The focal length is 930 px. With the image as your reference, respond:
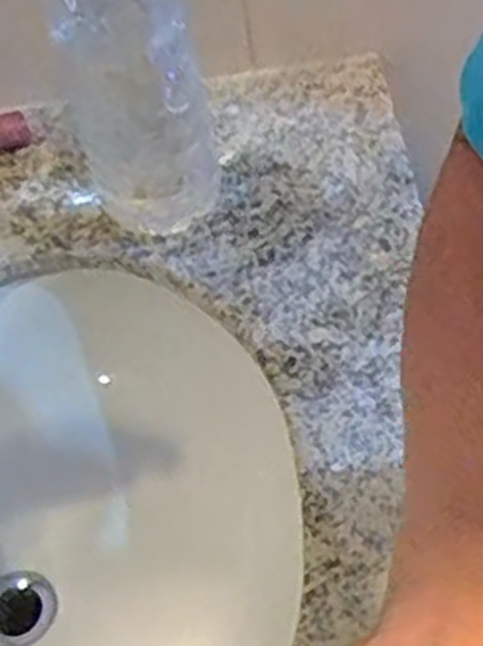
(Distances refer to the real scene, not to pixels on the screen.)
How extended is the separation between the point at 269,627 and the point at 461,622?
410 millimetres

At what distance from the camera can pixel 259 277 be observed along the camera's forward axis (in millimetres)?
690

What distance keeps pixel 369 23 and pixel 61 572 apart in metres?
0.516

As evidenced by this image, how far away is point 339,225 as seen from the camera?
0.715 metres

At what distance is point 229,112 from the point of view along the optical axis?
0.792m

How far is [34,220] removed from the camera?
74.9 cm

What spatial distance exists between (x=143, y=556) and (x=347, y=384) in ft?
0.704

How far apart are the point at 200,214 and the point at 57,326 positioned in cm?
14.6

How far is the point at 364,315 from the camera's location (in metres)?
0.660

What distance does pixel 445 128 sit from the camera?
33.27 inches

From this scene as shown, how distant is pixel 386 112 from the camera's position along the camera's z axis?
0.780 metres

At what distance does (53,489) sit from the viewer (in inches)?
29.15

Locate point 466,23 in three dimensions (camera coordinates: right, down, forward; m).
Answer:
(0.197, -0.256, 0.837)

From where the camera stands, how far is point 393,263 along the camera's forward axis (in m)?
0.688

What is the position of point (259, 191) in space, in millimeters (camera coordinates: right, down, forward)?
(16, -98, 740)

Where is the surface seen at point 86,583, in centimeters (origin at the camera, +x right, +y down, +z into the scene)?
(-11.7, 19.7, 69.6)
